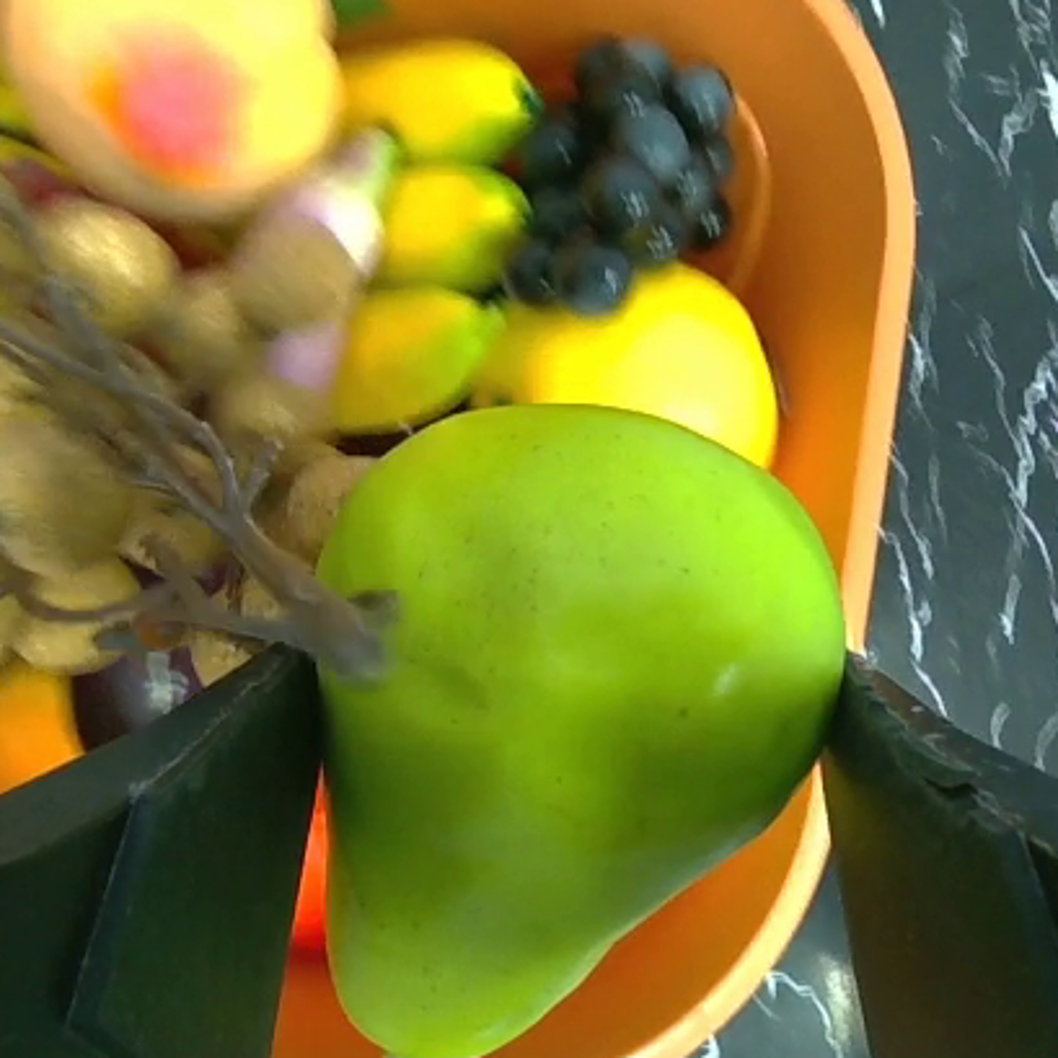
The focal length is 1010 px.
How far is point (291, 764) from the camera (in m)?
0.116
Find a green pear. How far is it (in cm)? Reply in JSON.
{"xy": [598, 707], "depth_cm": 11.0}
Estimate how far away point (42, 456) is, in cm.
17.3
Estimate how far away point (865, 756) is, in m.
0.103
